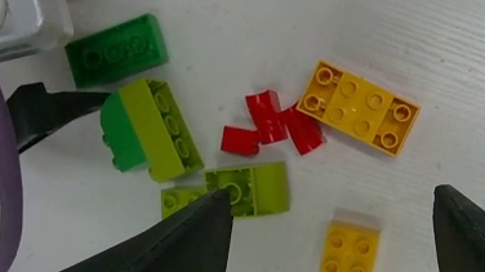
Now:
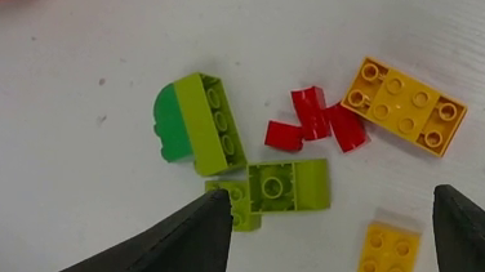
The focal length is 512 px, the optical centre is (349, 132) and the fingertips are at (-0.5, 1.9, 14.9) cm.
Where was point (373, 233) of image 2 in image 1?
[333, 234]
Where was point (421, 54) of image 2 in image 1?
[373, 55]
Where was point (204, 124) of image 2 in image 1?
[156, 130]
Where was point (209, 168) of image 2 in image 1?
[165, 173]
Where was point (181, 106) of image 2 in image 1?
[129, 113]
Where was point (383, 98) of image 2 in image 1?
[339, 101]
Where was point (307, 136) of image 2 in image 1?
[263, 139]
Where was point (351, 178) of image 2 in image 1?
[309, 180]
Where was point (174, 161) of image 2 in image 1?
[128, 170]
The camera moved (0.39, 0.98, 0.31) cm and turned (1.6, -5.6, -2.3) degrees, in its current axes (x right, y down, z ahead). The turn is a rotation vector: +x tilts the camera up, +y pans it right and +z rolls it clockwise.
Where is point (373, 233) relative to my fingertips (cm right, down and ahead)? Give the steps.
Match in image 1: (333, 234)
Lens distortion: small
With the camera's turn undone = (333, 234) rotated by (-1.6, 5.6, 2.3) degrees = (379, 249)
Shift in y = 249 − 233 = 16 px
Pixels from centre = 249 − 132 = 117 px
Depth = (focal length × move down − pixels from centre × move ahead) ÷ shift = (512 × 0.98 − 117 × 0.31) ÷ 16 = (501.76 − 36.27) ÷ 16 = 465.49 ÷ 16 = 29.1 cm
Right of the camera = (x − centre x) × depth ÷ focal length = (373 − 349) × 29.1 ÷ 512 = 1.4 cm
Down from the camera = (y − centre y) × depth ÷ focal length = (233 − 132) × 29.1 ÷ 512 = 5.7 cm
From the fingertips = (right, down, depth) − fingertips = (1.4, 5.7, 29.1) − (-0.5, 1.9, 14.9) = (1.9, 3.8, 14.2) cm
If I closed now, would that point be between the fingertips? no
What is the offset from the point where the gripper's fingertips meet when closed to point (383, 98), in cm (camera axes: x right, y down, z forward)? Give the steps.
Match in image 1: (339, 101)
Lens distortion: small
With the camera's turn undone = (339, 101) rotated by (-1.6, 5.6, 2.3) degrees = (390, 116)
Shift in y = 116 − 98 = 18 px
Pixels from centre = 116 − 132 = -16 px
Depth = (focal length × move down − pixels from centre × move ahead) ÷ shift = (512 × 0.98 − (-16) × 0.31) ÷ 18 = (501.76 − (-4.96)) ÷ 18 = 506.72 ÷ 18 = 28.2 cm
Right of the camera = (x − centre x) × depth ÷ focal length = (383 − 349) × 28.2 ÷ 512 = 1.9 cm
Down from the camera = (y − centre y) × depth ÷ focal length = (98 − 132) × 28.2 ÷ 512 = -1.9 cm
From the fingertips = (right, down, depth) − fingertips = (1.9, -1.9, 28.2) − (-0.5, 1.9, 14.9) = (2.4, -3.8, 13.3) cm
If I closed now, would that point be between the fingertips? no
